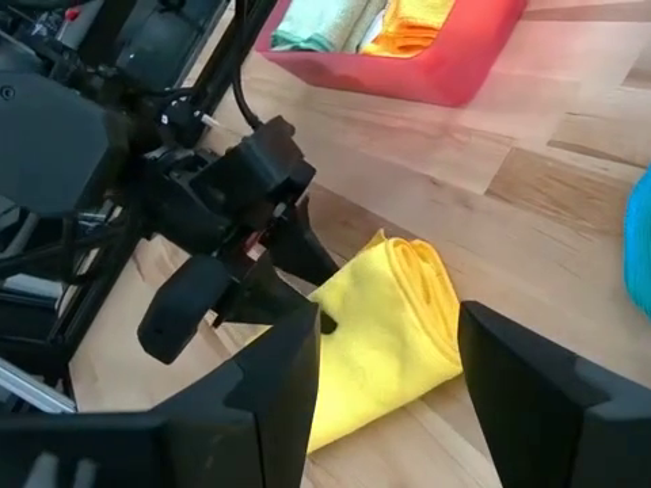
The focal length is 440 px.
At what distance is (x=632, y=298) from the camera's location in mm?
206

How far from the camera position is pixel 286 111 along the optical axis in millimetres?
505

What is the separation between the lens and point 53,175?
20.5 cm

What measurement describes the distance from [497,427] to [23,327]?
2.456 ft

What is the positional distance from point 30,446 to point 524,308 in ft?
0.814

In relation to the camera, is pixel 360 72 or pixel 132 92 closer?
pixel 132 92

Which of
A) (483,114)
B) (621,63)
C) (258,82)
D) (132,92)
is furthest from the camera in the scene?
(258,82)

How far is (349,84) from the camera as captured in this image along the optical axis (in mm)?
412

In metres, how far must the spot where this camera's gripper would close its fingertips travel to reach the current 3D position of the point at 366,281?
0.152

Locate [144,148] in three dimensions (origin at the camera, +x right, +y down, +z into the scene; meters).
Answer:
(-0.099, -0.053, 0.249)

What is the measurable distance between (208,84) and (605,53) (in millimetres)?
542

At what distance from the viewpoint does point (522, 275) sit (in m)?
0.250

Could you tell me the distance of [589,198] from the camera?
0.239 meters

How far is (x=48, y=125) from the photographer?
20.2 centimetres

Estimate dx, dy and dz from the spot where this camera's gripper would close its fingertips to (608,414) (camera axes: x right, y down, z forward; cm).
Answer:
(1.8, 0.3, -5.5)

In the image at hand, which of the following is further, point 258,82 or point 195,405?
point 258,82

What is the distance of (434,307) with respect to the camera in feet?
0.831

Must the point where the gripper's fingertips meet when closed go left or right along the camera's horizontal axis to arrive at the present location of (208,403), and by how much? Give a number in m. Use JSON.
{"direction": "left", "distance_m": 0.033}

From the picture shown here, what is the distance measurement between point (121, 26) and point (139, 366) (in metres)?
0.704

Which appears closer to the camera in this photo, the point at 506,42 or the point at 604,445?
the point at 604,445

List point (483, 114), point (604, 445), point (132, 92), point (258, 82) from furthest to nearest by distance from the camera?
point (258, 82)
point (483, 114)
point (132, 92)
point (604, 445)

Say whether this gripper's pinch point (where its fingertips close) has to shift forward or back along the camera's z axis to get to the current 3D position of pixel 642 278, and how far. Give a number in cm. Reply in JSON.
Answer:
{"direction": "forward", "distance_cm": 9.1}

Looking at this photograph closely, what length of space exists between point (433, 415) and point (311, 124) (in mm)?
316

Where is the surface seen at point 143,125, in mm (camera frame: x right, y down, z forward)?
(-97, -64, 241)

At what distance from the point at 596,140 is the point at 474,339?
8.62 inches

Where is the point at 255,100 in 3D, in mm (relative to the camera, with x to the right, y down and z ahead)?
(-88, -183, 569)

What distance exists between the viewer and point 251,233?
0.800 feet
